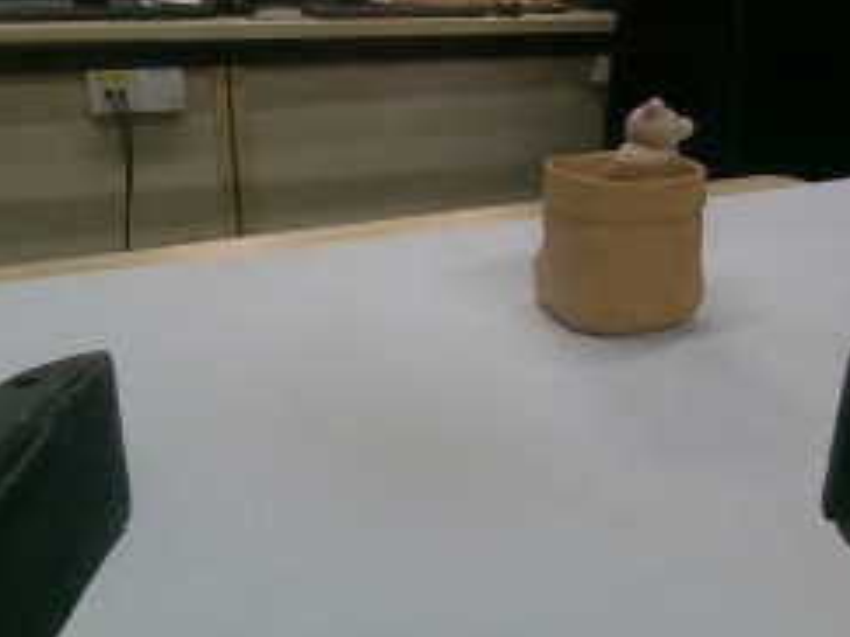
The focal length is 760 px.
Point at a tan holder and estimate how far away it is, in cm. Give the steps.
Position in the image: (617, 267)
Opposite edges: (544, 241), (701, 246)
Size in the image = √((701 − 544)² + (246 − 241)²) = 157 px
Actual size ≈ 7.5 cm
Depth = focal length × actual size ÷ size in the image = 760 × 7.5 ÷ 157 = 36.3 cm
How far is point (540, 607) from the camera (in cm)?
21.8
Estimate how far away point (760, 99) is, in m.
1.225
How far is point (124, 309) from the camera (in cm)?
39.8
